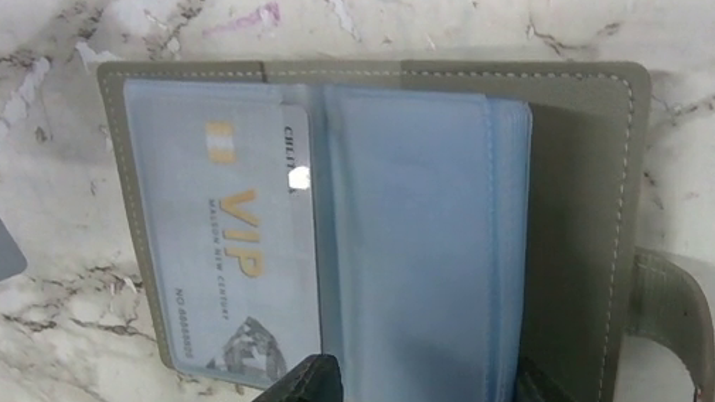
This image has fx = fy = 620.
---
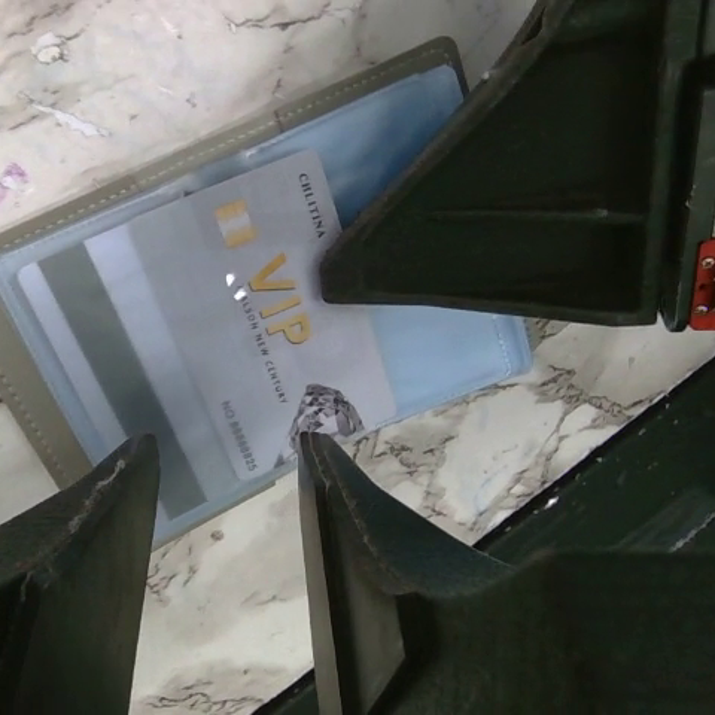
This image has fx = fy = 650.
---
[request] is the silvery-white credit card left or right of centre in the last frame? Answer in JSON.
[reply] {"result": "left"}
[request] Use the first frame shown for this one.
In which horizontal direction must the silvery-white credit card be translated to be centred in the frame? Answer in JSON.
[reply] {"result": "right"}
